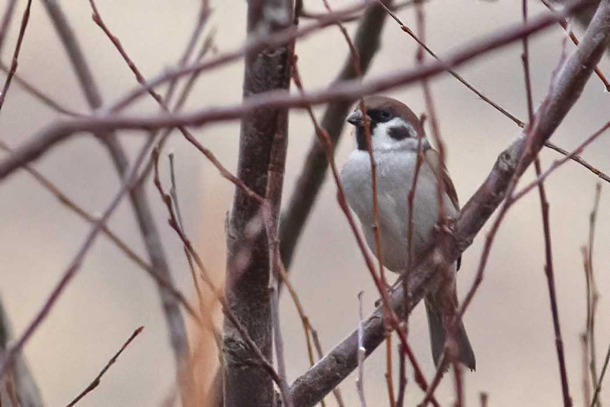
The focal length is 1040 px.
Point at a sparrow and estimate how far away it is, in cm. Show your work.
Pixel: (394, 200)
Edge pixels: (372, 96), (472, 369)
Size in pixels = √((472 - 372)² + (369 - 96)²) = 291 px
Physical size ≈ 13.0 cm
Distance from the camera = focal length · physical size / size in pixels = 1040 · 13.0 / 291 = 46.5 cm
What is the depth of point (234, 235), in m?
0.339
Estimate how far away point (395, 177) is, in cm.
46.2
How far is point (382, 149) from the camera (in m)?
0.477
